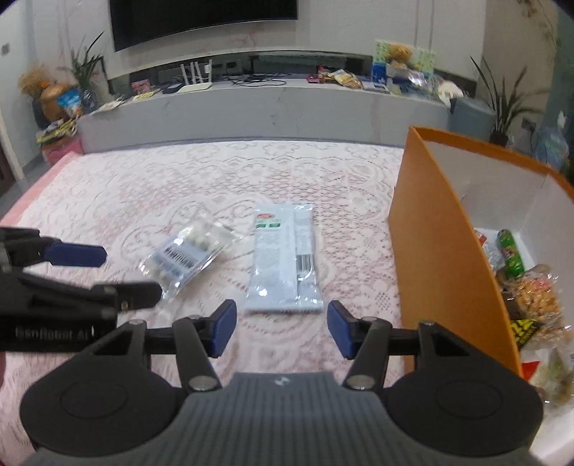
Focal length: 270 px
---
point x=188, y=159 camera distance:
418 millimeters
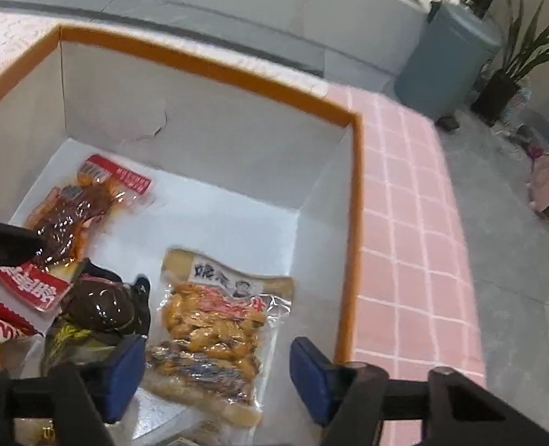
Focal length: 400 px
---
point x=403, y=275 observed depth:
339 millimeters
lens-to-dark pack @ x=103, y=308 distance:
210 millimeters
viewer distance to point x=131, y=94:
259 millimeters
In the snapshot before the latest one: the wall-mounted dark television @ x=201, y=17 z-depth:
1058 millimeters
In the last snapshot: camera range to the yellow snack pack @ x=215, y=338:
235 millimeters
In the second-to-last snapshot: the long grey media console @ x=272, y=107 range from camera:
1301 millimeters
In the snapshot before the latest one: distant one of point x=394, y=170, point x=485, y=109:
Point x=485, y=109
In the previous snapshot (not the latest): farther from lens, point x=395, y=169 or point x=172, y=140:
Point x=172, y=140
